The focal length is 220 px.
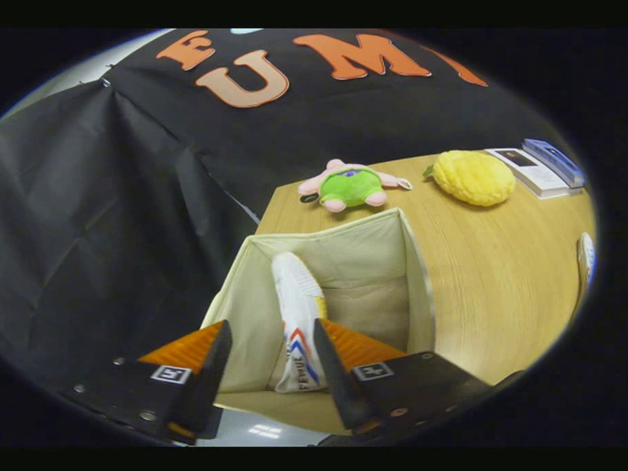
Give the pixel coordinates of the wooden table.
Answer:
(497,299)

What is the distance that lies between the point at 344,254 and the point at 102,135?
91.3cm

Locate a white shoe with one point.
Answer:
(299, 306)

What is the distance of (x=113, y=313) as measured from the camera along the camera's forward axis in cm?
47.9

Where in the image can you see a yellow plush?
[473, 176]

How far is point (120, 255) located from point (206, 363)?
2.506ft

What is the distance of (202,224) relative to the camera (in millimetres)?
868

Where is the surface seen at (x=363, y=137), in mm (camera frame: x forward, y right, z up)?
(673, 177, 370)

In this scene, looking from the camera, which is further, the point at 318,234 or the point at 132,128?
the point at 132,128

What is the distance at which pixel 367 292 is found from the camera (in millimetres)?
305

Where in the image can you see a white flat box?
(535, 173)

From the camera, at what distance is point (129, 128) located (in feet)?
1.812

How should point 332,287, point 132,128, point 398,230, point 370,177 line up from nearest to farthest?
point 398,230 → point 332,287 → point 370,177 → point 132,128

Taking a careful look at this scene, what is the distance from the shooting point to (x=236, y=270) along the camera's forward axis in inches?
9.56

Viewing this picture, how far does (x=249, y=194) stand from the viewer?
36.85 inches

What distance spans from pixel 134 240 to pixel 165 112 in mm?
599

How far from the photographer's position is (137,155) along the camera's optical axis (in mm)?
608

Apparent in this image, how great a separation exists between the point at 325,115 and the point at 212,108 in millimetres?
400

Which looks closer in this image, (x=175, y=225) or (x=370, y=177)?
(x=370, y=177)

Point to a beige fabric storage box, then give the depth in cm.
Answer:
(357,258), 27.1 cm

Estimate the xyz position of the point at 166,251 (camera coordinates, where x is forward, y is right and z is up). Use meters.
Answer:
(0.737, -0.572, -0.066)

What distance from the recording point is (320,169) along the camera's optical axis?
0.801 metres
